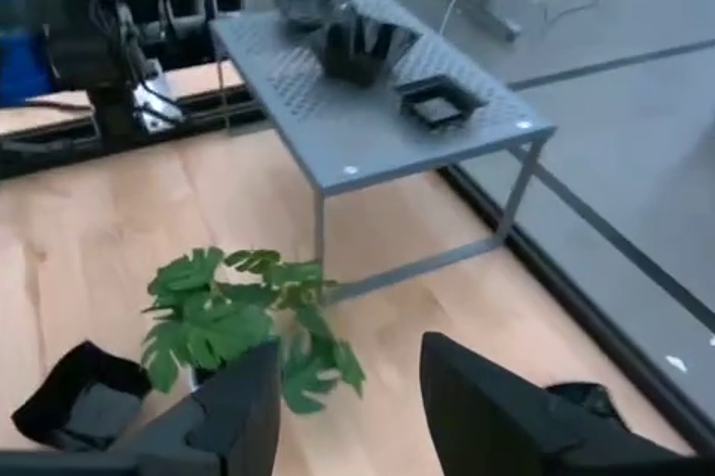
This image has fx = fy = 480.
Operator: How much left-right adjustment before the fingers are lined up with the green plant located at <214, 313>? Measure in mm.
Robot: 68 mm left
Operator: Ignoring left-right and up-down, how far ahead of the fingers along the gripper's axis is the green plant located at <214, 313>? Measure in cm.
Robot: 19.6 cm
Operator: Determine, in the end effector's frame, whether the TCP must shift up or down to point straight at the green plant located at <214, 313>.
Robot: down
